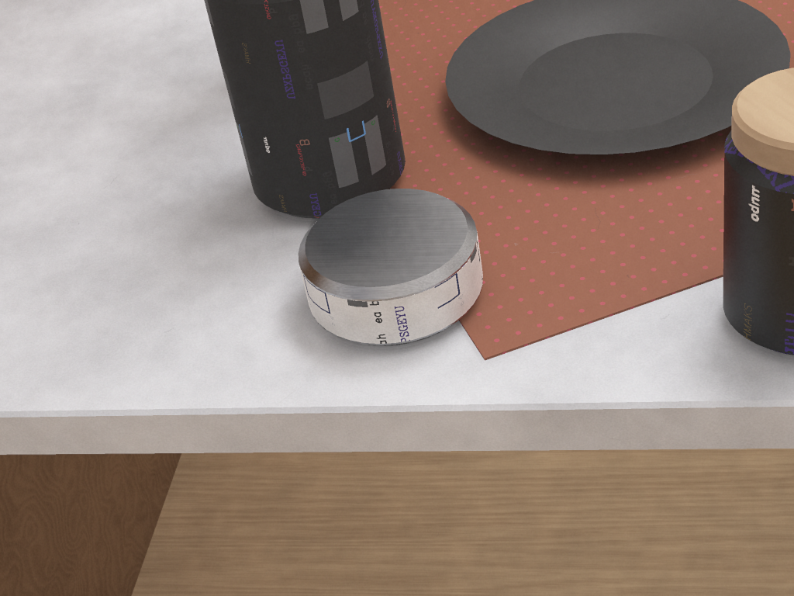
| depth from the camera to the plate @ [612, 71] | 76.1 centimeters |
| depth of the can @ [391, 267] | 59.5 centimeters |
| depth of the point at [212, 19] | 64.2 centimeters |
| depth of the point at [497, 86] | 75.7 centimeters |
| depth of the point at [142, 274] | 68.2 centimeters |
